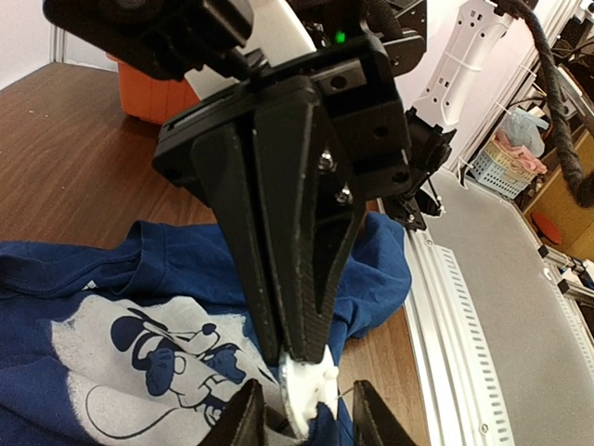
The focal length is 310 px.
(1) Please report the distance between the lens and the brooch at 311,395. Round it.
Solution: 3 inches.
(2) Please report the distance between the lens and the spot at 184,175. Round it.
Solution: 5 inches.
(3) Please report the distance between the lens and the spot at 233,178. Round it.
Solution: 4 inches.
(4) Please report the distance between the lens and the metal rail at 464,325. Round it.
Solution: 14 inches.
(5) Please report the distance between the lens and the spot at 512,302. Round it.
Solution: 17 inches.
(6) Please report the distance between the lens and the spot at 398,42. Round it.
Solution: 7 inches.
